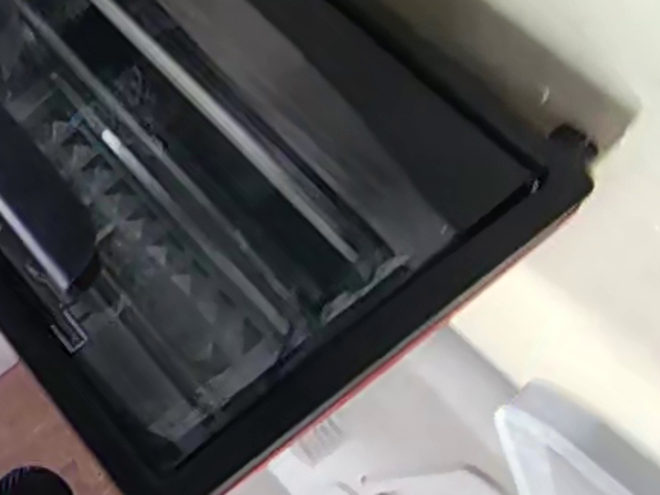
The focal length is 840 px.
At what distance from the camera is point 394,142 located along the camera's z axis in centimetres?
29.9

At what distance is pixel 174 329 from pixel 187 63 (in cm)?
9.8

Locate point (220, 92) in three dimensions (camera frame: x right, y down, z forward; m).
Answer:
(-0.038, -0.056, 0.304)

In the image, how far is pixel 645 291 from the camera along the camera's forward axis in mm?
410

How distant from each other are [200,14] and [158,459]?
16.0cm

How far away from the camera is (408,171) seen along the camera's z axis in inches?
11.67

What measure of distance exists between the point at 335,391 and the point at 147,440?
59 mm

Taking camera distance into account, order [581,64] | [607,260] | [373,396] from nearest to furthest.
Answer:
[581,64]
[607,260]
[373,396]

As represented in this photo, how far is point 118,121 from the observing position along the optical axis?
0.991 feet

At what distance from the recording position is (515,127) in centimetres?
29.9

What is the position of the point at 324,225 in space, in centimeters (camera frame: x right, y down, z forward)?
(-0.3, -0.7, 29.3)

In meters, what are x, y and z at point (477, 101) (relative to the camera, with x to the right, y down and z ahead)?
(0.044, -0.047, 0.302)

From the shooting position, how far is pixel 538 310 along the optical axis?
0.528 m

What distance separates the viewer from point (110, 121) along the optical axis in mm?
302

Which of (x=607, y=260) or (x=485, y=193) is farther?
(x=607, y=260)

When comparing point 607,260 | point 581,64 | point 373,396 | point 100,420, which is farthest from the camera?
point 373,396

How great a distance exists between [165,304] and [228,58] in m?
0.092

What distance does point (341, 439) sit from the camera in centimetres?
60.7

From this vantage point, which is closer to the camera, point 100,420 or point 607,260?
point 100,420

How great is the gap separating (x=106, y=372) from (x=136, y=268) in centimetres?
3.8

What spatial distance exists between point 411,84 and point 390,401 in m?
0.350

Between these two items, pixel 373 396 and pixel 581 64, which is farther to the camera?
pixel 373 396

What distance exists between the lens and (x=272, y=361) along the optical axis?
0.278 m
